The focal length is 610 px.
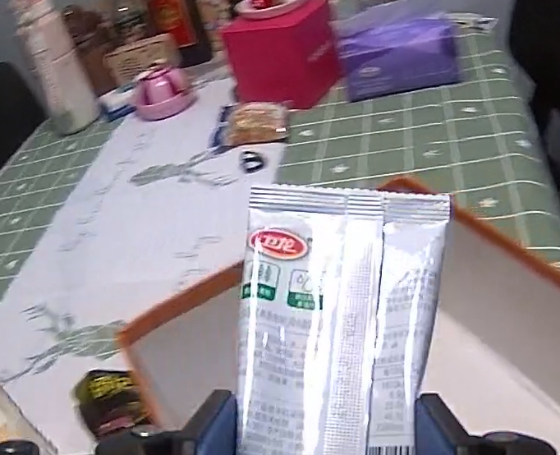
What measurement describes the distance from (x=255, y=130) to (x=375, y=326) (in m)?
0.61

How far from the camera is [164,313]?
36.8cm

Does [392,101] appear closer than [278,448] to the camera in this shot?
No

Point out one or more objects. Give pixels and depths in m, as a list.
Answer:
- purple tissue pack (399,53): 0.733 m
- green checked tablecloth (420,144): 0.654 m
- long silver-white snack sachet (337,349): 0.144 m
- pink box (284,53): 0.758 m
- small dark snack packet (112,402): 0.435 m
- small snack pack (259,123): 0.740 m

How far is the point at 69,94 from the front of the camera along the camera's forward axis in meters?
0.93

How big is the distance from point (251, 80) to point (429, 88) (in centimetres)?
23.2

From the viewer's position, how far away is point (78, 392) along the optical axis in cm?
45.6

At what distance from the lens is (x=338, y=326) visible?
14.6 cm

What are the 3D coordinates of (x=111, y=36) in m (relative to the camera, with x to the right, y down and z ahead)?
(-0.312, -0.351, 1.066)

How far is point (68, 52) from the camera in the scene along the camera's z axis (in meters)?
0.92

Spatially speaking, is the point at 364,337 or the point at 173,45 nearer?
the point at 364,337

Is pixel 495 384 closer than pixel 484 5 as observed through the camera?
Yes

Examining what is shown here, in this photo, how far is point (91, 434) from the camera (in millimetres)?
443

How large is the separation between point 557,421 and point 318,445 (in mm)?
280

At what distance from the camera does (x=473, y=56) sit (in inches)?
31.54

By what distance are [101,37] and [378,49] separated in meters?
0.56

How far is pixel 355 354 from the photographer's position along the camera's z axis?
14.3cm

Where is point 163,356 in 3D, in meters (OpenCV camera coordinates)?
(-0.074, 0.081, 0.379)
